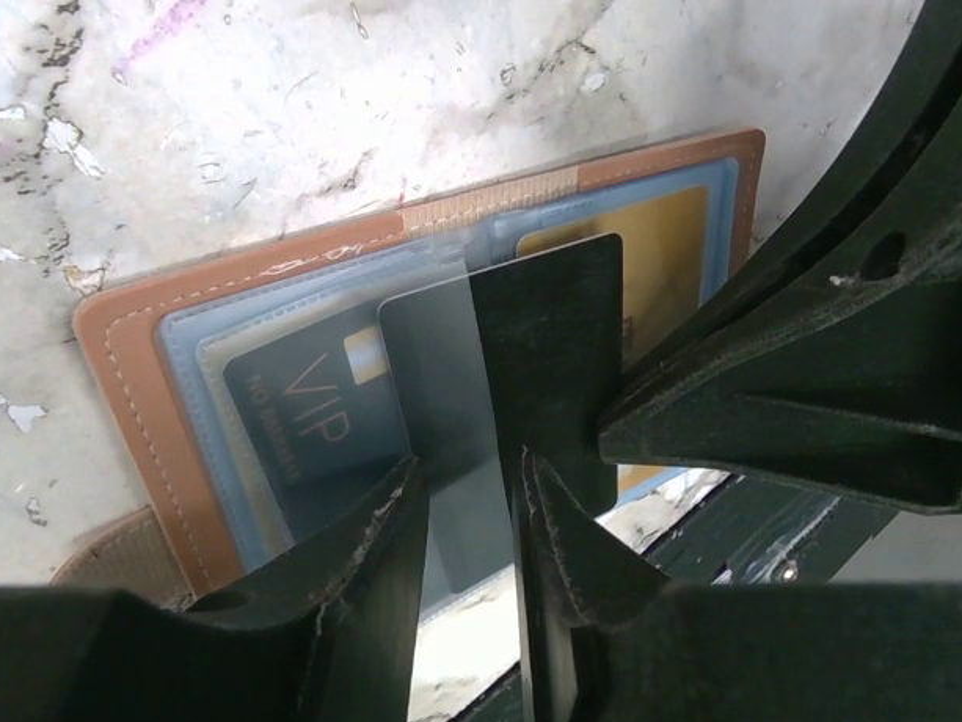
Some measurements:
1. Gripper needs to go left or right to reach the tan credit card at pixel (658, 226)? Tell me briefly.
Right, judging by the image.
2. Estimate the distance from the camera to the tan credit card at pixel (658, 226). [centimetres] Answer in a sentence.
The tan credit card at pixel (658, 226) sits about 16.3 centimetres away.
